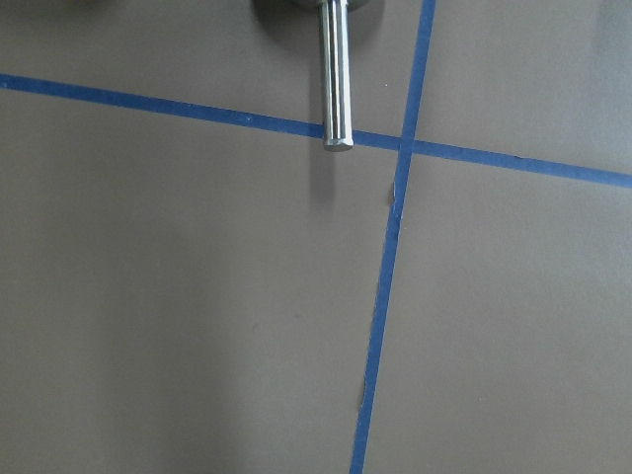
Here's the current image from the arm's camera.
Question: The spot at pixel <596, 429> closer than 80 cm to the lens? Return a boolean.
Answer: True

Question: I need to know: is the spot at pixel <256, 415> over 60 cm from the camera? Return a boolean.
Answer: False

Question: What's the spatial distance between the spot at pixel <596, 429> and the spot at pixel <569, 402>?
Answer: Best guess: 3.4 cm.

Question: I want to know how far the spot at pixel <272, 234> is from the spot at pixel <256, 415>.
Answer: Approximately 13.7 cm.

Question: depth from camera for the spot at pixel <266, 355>
Answer: Around 34.2 cm.

